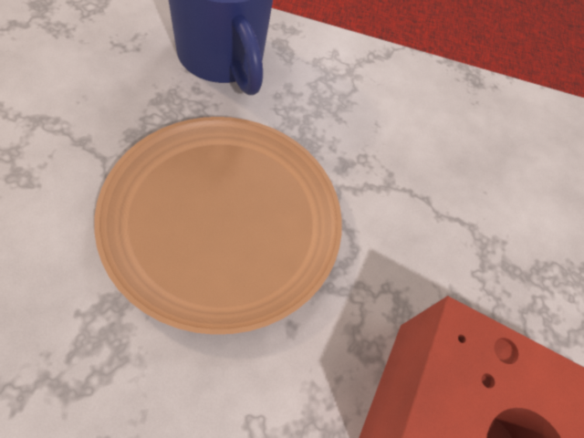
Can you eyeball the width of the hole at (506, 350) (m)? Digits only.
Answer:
0.012
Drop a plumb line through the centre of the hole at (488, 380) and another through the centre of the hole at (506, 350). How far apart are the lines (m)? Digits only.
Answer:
0.019
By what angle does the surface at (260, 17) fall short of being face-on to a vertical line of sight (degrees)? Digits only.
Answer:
88
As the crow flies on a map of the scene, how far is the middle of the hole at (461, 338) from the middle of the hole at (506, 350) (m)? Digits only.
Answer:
0.023
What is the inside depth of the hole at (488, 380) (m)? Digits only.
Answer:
0.005
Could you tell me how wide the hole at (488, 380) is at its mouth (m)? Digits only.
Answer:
0.007
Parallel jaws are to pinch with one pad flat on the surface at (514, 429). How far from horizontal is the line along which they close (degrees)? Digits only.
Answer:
0
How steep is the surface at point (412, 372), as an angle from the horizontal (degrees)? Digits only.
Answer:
90
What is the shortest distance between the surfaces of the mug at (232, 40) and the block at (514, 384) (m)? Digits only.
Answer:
0.179
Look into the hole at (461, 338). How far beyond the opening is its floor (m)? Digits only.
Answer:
0.005
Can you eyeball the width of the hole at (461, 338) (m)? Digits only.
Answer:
0.004
